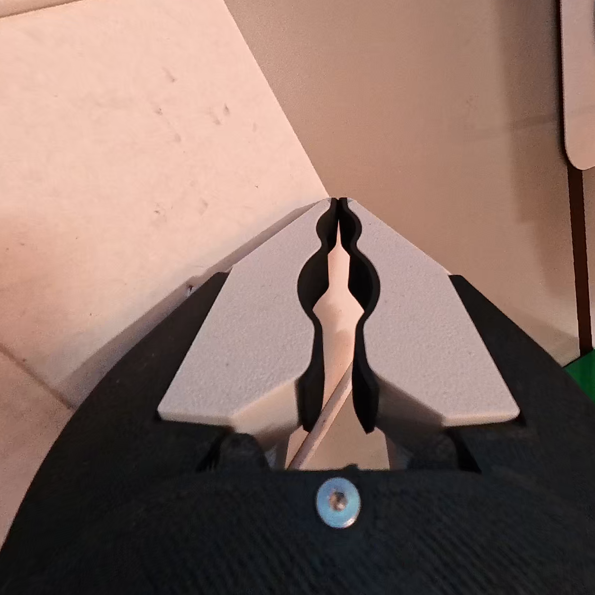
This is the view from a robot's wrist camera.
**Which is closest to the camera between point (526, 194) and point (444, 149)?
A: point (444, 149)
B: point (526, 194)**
A: point (444, 149)

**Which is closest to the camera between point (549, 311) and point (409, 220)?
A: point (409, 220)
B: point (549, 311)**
A: point (409, 220)

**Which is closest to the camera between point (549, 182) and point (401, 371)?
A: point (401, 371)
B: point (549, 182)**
A: point (401, 371)

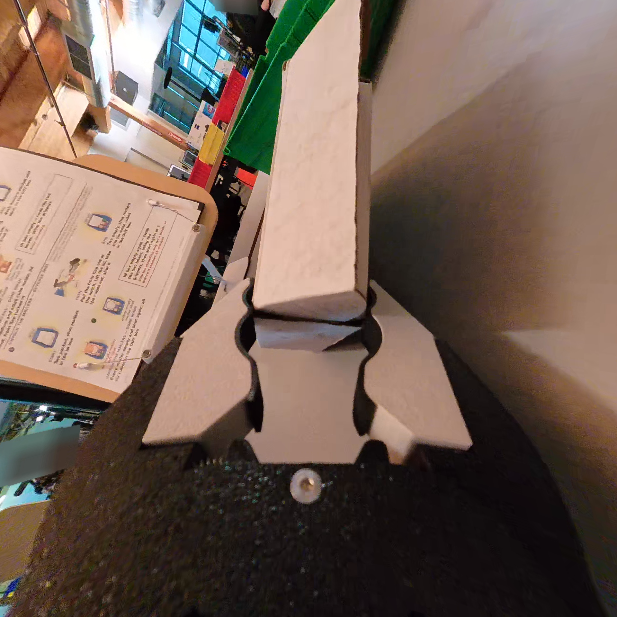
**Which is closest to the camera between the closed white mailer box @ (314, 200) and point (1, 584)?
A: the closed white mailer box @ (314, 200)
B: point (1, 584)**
A: the closed white mailer box @ (314, 200)

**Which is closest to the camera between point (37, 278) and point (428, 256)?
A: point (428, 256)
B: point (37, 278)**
A: point (428, 256)

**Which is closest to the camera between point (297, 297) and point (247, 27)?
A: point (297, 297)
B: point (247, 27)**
A: point (297, 297)

